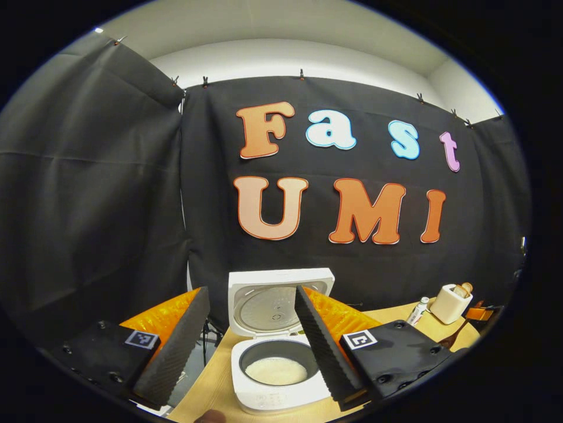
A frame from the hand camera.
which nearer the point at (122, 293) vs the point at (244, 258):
The point at (122, 293).
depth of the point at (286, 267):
0.812m.
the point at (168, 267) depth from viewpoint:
0.706m.
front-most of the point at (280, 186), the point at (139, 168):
The point at (139, 168).
